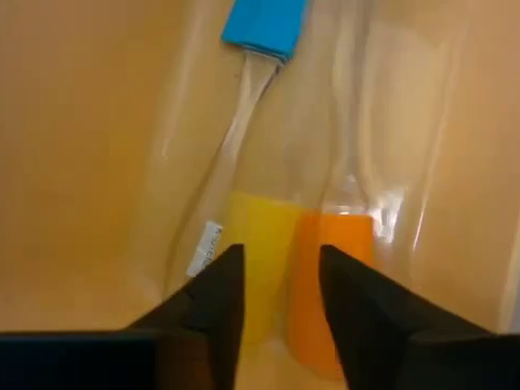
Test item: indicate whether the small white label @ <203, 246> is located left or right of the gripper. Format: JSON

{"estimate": "left"}

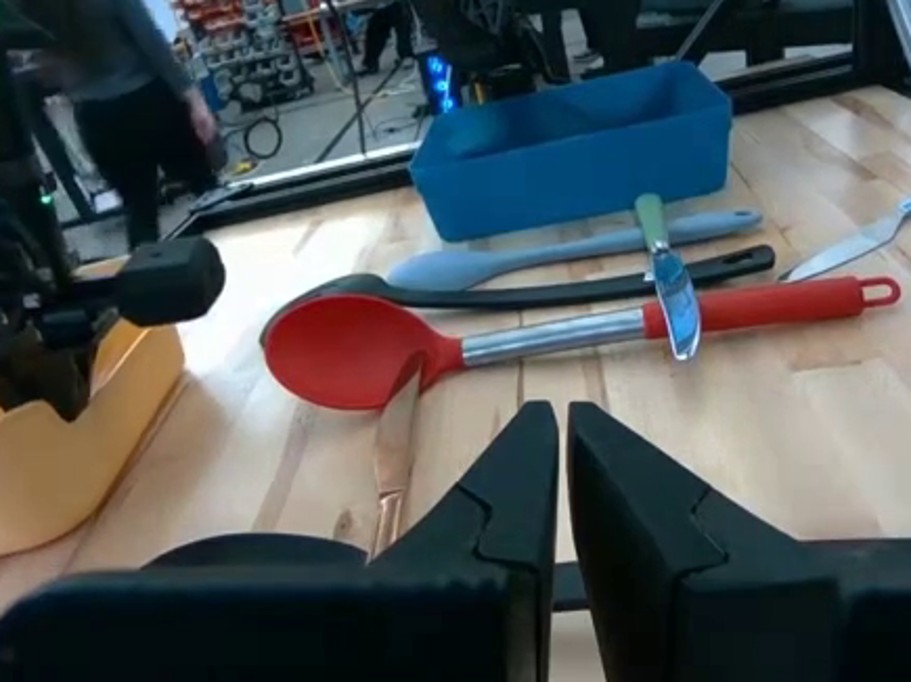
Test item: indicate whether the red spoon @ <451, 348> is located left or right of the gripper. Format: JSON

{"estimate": "left"}

